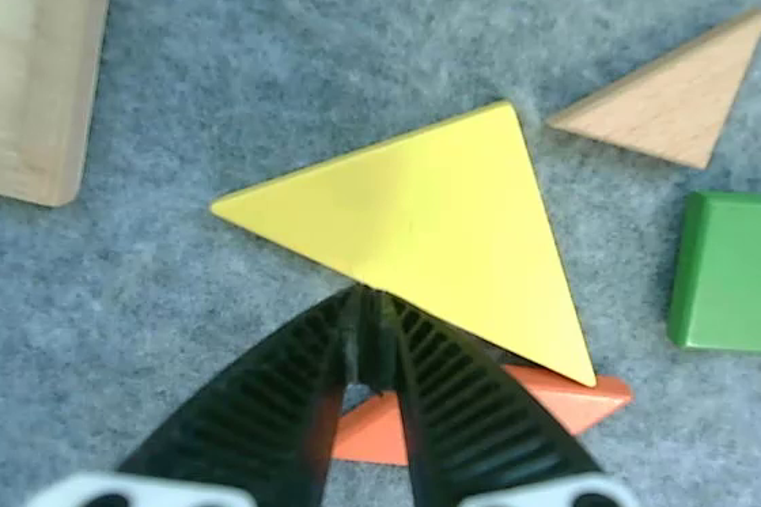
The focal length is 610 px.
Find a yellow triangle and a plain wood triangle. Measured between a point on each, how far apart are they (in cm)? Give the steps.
Yellow triangle: pixel (431, 219), depth ~ 13.1 cm
Plain wood triangle: pixel (662, 101), depth ~ 12.5 cm
Difference across the image ~ 5.3 cm
Depth difference = 13.1 - 12.5 = 0.6 cm
Straight-line distance = sqrt(difference across the image**2 + depth difference**2) = sqrt(5.3**2 + 0.6**2) = 5.3 cm
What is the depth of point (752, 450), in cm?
15.5
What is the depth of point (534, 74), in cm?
13.3
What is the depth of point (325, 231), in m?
0.132
